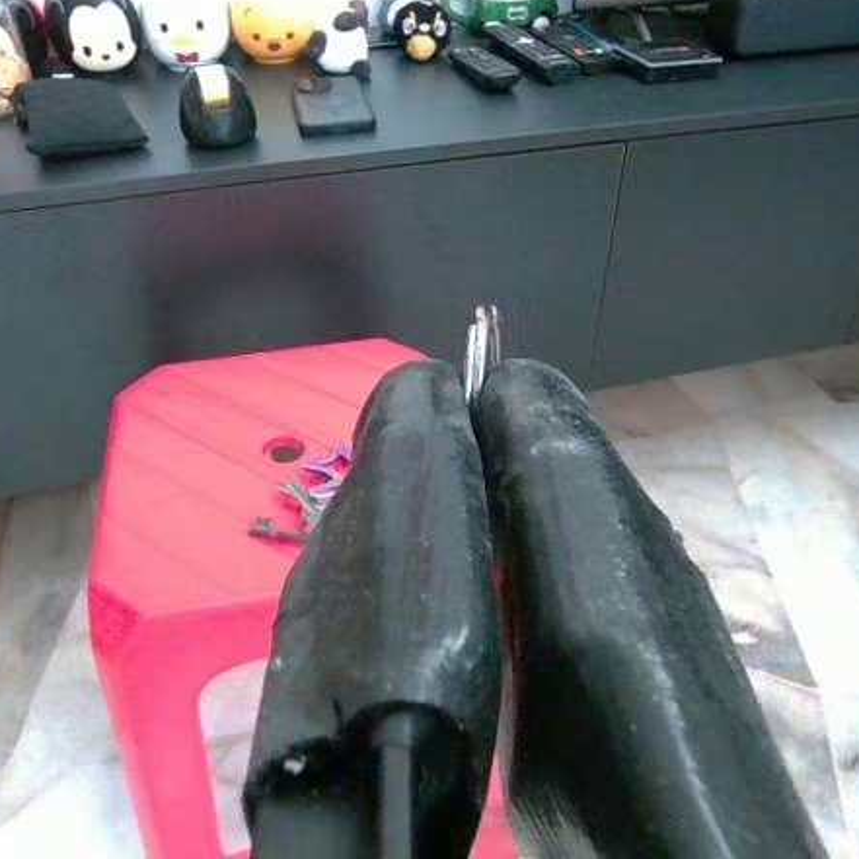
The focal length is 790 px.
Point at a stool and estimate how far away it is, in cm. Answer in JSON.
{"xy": [209, 439], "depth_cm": 59.1}
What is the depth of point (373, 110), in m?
0.822
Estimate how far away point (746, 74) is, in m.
0.897
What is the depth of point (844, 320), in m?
1.020
